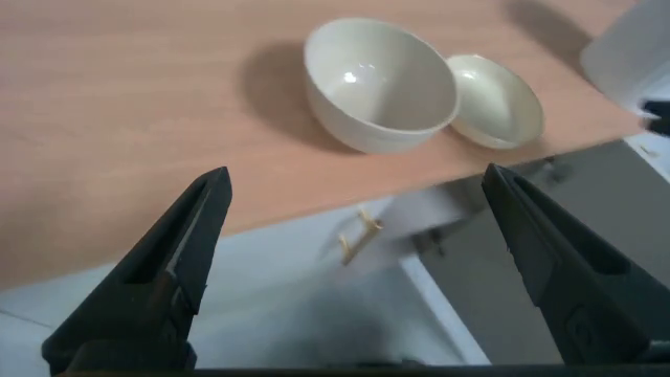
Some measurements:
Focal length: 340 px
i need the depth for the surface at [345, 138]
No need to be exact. About 12 inches
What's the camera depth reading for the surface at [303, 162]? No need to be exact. About 12 inches
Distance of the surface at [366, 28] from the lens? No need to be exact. About 13 inches
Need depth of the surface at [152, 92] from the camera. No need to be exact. About 12 inches
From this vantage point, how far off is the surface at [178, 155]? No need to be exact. About 11 inches
